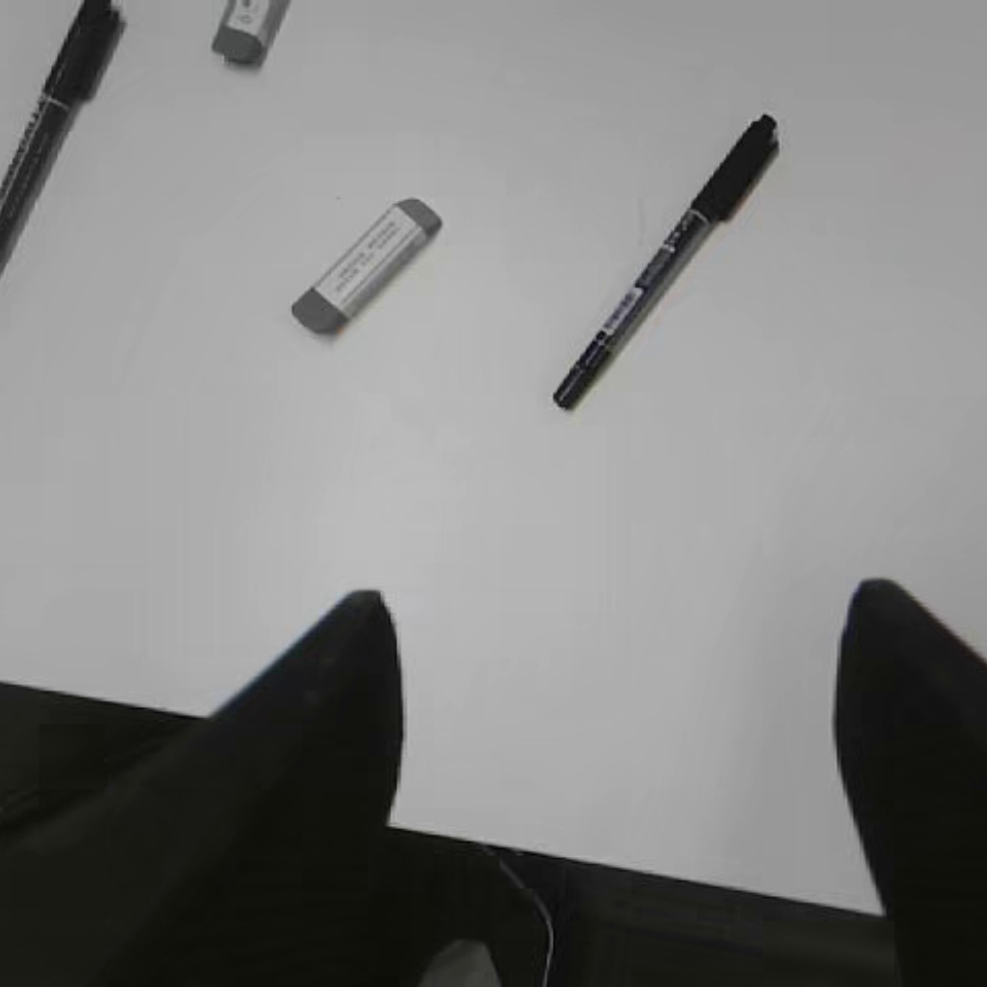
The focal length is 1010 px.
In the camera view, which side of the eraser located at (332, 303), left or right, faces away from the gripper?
Left
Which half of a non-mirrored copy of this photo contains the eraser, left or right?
Left
